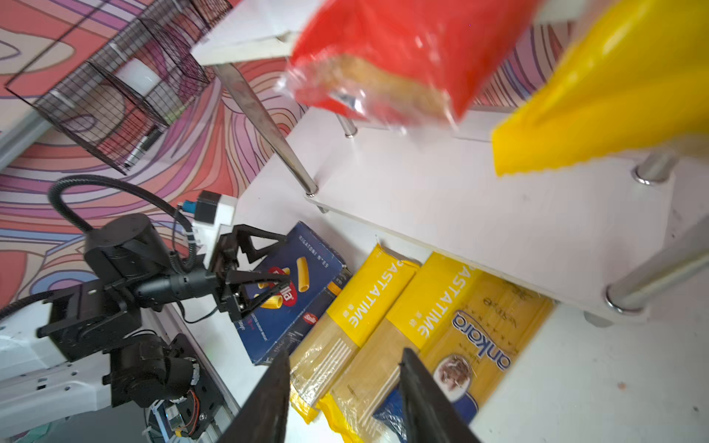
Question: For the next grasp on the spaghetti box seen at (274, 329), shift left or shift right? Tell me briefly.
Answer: Left.

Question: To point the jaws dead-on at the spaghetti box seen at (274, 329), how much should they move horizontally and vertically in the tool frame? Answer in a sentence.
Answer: You'd move 0.099 m to the left and 0.232 m down.

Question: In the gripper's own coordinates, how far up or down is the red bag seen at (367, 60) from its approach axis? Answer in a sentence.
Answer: The TCP, moving up or down in the end effector's frame to center on the red bag seen at (367, 60), needs to go 0.095 m up.

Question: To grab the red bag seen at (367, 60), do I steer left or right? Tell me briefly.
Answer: Right, as far as I can tell.

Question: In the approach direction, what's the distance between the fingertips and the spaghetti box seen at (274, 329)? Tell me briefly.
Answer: 0.216 m or so.

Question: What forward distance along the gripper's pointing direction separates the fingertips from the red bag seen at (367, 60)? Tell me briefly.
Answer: Approximately 0.039 m.

